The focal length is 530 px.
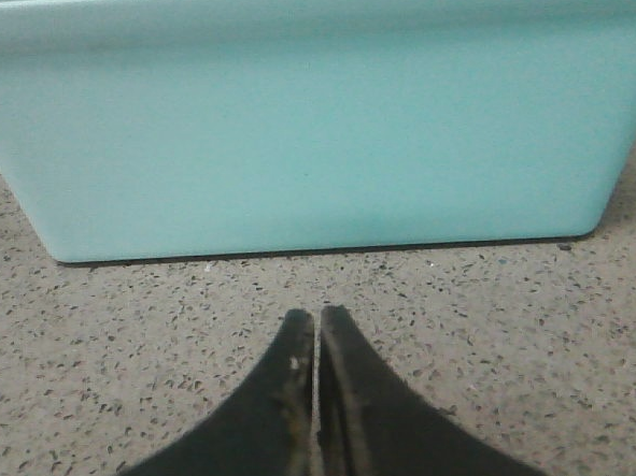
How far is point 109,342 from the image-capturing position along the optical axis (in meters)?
0.18

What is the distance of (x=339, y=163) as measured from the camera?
183 millimetres

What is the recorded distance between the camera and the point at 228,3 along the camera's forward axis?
5.85 inches

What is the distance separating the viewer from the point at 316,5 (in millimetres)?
149

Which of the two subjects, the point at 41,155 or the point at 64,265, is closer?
the point at 41,155

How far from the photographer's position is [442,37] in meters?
0.15

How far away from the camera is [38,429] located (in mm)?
158

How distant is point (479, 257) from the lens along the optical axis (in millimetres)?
208

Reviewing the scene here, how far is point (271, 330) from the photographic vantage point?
0.603 ft

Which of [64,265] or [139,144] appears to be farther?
[64,265]

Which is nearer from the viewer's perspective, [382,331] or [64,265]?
[382,331]

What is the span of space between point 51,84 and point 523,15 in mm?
143

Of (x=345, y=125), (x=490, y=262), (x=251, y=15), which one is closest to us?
(x=251, y=15)

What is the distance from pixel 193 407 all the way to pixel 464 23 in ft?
0.46

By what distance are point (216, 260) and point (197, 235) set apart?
1.5 centimetres

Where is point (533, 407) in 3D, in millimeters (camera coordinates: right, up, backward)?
(62, -49, -156)

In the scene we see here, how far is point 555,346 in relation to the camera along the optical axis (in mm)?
173

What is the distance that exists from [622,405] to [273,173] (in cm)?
12.8

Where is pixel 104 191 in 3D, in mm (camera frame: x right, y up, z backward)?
(-76, 17, -190)

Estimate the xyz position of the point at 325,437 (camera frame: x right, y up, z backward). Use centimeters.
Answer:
(0.1, -3.7, -10.0)

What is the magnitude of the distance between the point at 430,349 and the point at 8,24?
16.2 centimetres

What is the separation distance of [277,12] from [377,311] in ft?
0.34

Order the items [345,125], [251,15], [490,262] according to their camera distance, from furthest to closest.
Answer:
1. [490,262]
2. [345,125]
3. [251,15]
